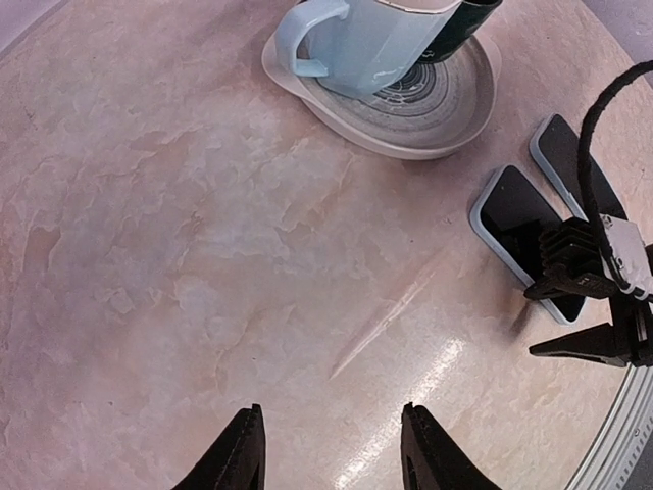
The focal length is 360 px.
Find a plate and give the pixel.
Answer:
(464, 107)

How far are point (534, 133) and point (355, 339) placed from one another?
26.6 centimetres

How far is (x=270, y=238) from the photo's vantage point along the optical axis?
9.37 inches

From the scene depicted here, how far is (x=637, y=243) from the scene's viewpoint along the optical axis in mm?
149

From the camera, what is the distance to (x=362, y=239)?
0.826 ft

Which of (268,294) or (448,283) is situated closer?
(268,294)

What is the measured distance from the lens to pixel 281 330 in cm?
23.0

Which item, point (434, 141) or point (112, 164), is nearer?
point (112, 164)

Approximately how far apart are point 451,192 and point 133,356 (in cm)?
26.3

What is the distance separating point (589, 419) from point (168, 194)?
44.1 centimetres

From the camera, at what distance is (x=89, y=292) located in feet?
0.676

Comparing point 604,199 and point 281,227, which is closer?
point 281,227

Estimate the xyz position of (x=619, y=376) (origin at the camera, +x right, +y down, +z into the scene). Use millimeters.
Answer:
(330, 147, 294)

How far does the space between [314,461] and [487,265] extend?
19.8cm

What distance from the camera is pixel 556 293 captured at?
0.827ft

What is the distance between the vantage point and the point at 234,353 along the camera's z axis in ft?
0.726

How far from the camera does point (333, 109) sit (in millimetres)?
250

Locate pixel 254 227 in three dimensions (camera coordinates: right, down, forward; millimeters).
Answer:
(-48, -12, 237)
